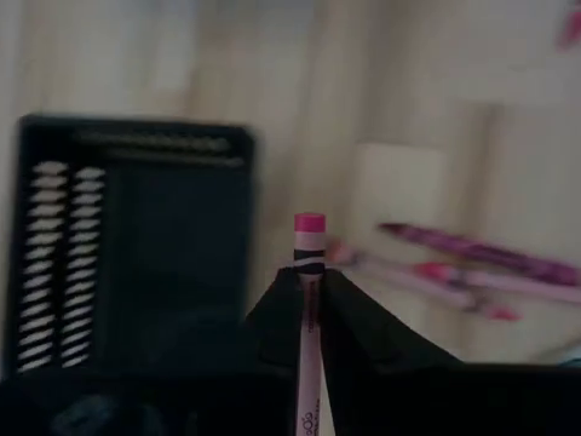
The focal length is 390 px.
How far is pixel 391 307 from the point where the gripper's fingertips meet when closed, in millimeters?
101

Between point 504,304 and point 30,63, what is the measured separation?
294 mm

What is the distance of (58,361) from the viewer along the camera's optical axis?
0.648 feet

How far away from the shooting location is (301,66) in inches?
8.04

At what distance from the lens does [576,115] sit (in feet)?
0.605

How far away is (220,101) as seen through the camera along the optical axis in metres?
0.211

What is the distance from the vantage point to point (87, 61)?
0.224 meters

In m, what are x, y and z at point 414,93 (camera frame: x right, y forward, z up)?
(0.061, 0.196, 0.061)

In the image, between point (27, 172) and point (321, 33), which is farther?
point (321, 33)

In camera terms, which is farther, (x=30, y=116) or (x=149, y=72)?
(x=149, y=72)

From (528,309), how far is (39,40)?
305 millimetres

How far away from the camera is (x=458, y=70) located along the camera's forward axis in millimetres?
192

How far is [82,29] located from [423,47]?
19.1 cm

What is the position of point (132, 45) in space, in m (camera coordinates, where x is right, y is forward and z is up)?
(-0.090, 0.219, 0.098)

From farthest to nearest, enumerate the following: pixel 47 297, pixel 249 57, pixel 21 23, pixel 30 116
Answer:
pixel 21 23 > pixel 249 57 > pixel 47 297 > pixel 30 116

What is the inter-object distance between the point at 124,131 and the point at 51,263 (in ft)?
0.261

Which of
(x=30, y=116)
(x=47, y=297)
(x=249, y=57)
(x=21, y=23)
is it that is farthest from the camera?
(x=21, y=23)

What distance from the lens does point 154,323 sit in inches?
8.49

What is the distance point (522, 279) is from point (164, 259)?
0.592 ft

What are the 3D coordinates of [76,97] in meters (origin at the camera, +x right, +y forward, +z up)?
(-0.125, 0.225, 0.071)

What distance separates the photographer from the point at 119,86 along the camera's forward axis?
0.221 meters

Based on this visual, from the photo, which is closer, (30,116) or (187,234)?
(30,116)

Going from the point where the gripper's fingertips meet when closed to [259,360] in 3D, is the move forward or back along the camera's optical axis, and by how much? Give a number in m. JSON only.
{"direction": "back", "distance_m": 0.051}

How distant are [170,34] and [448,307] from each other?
0.206 m

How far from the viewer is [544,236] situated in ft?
0.612

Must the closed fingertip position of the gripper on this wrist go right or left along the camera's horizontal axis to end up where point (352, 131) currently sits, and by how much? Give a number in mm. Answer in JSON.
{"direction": "right", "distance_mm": 25}

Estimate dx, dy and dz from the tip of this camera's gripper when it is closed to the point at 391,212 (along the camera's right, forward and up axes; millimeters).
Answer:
(44, 88, 23)
